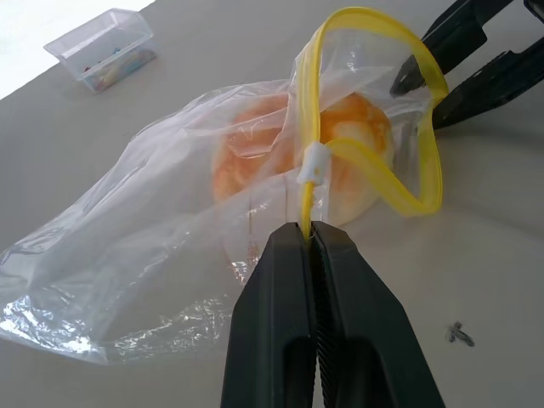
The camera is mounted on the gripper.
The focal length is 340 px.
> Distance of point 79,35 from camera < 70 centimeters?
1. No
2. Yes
2
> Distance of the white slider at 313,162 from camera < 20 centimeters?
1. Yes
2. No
1
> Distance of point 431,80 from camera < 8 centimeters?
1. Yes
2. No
2
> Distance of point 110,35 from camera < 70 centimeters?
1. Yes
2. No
1
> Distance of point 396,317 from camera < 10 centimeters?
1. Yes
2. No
1
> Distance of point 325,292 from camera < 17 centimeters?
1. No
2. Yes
2
